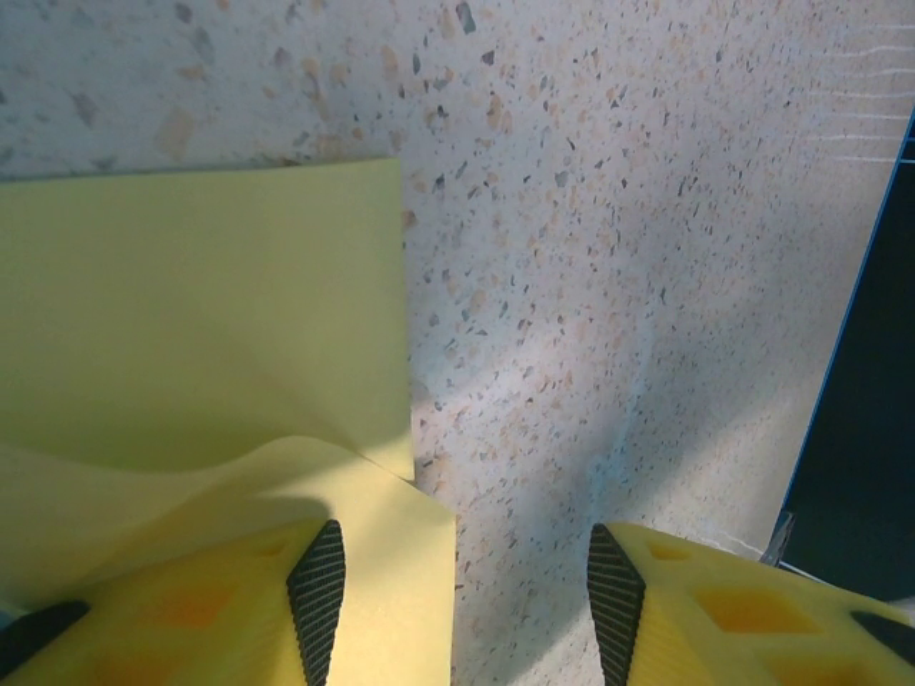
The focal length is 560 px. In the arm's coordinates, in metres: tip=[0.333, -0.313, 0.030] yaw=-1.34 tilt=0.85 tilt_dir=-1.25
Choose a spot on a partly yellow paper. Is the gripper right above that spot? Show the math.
Partly yellow paper: pixel (198, 317)
Where the gripper would land: (394, 500)
Gap right in the picture ≈ -0.029 m
Gap up in the picture ≈ 0.045 m
Picture right, in the arm's axes = (cos(yaw), sin(yaw)) = (cos(-1.34), sin(-1.34)) = (0.229, -0.973)
Picture up, in the arm's axes = (-sin(yaw), cos(yaw)) = (0.973, 0.229)
Move = gap right × picture right + gap up × picture up = -0.029 × (0.229, -0.973) + 0.045 × (0.973, 0.229) = (0.037, 0.039) m
Target = tip + move = (0.333, -0.313) + (0.037, 0.039) = (0.370, -0.274) m
Length of the move = √(0.037² + 0.039²) = 0.054 m
Lined up (within 0.02 m)? 0.054 ≥ 0.02, so no
